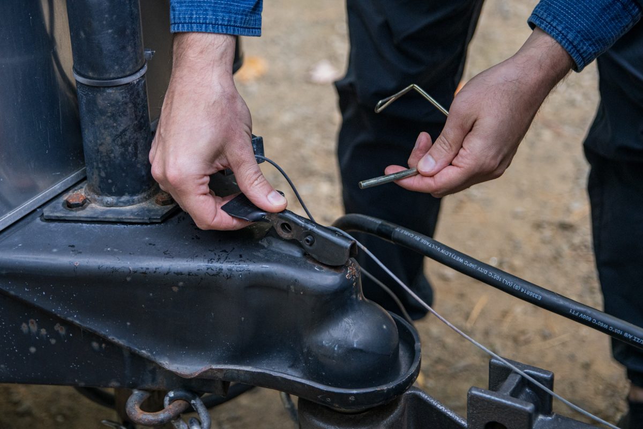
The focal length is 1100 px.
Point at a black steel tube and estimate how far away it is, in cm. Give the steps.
Location: (116, 142)
Opposite edges: (110, 87), (122, 205)
Size in pixels = √((122 − 110)² + (205 − 87)²) = 119 px
Real size ≈ 8.8 cm
Depth = focal length × real size ÷ size in pixels = 1100 × 8.8 ÷ 119 = 81.3 cm
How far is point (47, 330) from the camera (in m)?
0.791
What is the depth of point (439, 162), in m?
0.844
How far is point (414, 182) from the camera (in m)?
0.856
